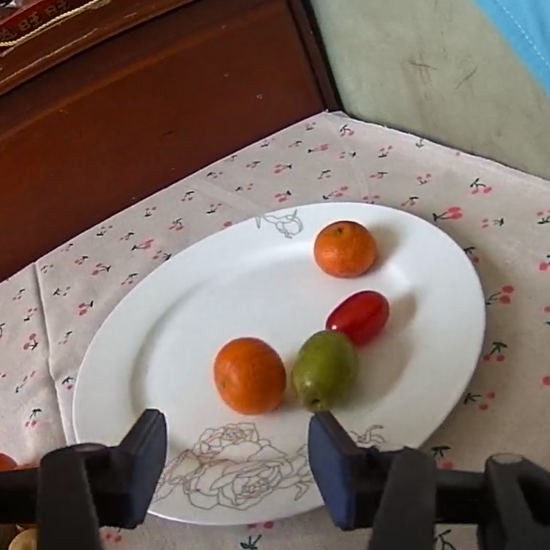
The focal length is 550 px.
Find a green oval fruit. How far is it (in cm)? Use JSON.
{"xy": [323, 376], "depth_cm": 20.6}
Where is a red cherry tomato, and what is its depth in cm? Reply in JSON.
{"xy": [364, 313], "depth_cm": 23.3}
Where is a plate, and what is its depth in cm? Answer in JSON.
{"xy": [233, 468], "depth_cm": 20.7}
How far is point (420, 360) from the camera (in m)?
0.212
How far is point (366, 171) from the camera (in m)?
0.364
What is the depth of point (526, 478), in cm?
7.6
